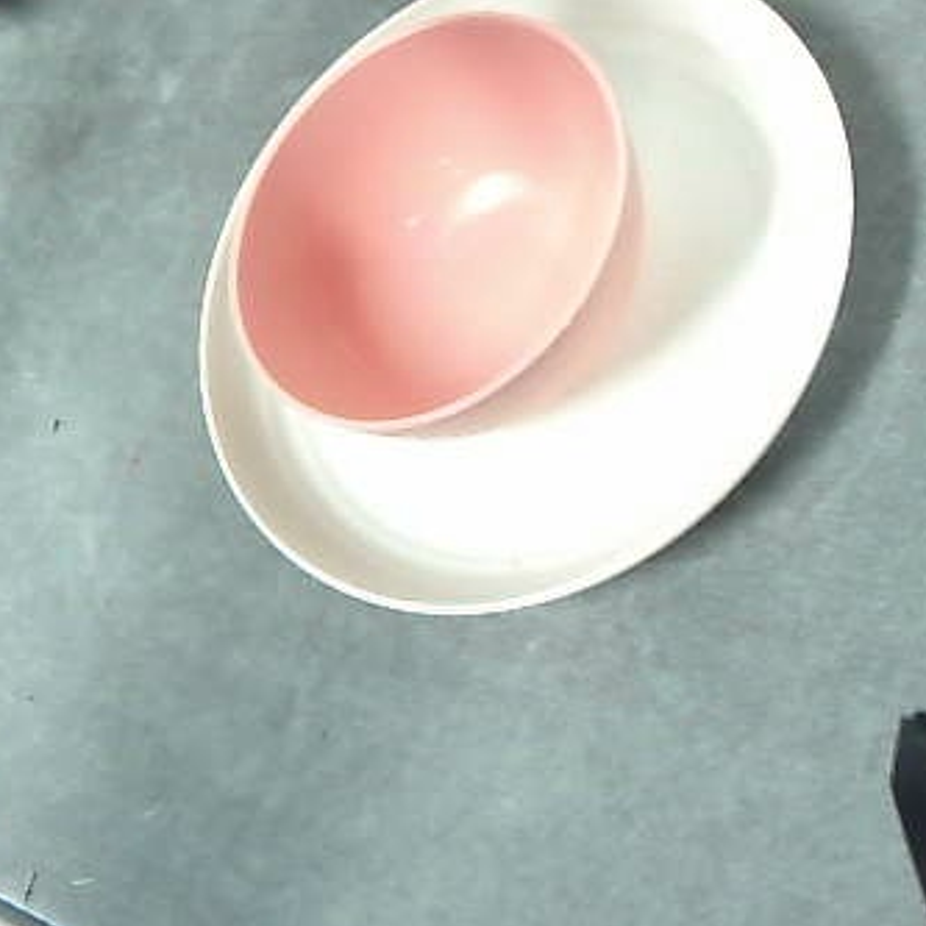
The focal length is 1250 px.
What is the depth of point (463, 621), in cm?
35.3
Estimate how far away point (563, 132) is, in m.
0.352
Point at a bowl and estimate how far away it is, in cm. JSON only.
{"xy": [432, 215], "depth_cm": 39.2}
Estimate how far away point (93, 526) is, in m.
0.431
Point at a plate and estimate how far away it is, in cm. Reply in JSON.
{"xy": [551, 488], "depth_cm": 34.5}
